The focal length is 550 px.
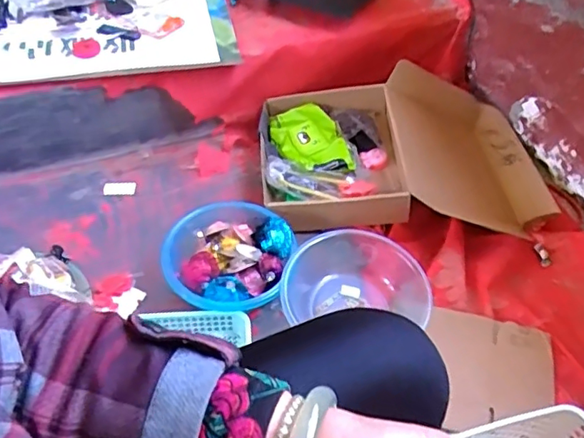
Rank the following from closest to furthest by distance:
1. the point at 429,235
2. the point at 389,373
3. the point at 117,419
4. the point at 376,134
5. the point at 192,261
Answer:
the point at 117,419, the point at 389,373, the point at 192,261, the point at 429,235, the point at 376,134

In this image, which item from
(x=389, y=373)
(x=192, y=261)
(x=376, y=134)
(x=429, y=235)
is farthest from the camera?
(x=376, y=134)

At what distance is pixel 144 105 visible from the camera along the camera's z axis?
110.1cm

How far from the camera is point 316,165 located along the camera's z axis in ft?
3.583

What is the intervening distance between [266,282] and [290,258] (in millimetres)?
57

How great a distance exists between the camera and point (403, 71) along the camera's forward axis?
1.195 meters

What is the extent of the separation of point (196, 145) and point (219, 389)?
0.971 m

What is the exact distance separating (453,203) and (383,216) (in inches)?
8.04

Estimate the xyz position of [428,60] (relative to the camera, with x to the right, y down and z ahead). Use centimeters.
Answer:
(31.8, -37.0, 129.6)

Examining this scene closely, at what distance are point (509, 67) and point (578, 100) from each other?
193 millimetres

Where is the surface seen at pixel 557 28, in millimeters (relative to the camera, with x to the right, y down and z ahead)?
(506, -363, 1058)

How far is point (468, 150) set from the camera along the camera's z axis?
120.5 centimetres

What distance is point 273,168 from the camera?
1.074m

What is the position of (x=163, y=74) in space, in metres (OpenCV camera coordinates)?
(-0.248, -0.280, 1.072)

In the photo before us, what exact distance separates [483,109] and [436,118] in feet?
0.445

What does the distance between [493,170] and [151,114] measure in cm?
72.5

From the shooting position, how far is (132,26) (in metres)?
1.161

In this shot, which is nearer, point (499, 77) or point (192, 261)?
point (192, 261)

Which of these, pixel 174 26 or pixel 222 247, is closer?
pixel 222 247

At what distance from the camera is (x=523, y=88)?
1178mm

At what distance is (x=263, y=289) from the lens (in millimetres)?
921

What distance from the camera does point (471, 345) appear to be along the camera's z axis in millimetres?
918

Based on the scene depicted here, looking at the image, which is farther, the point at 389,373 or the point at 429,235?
the point at 429,235
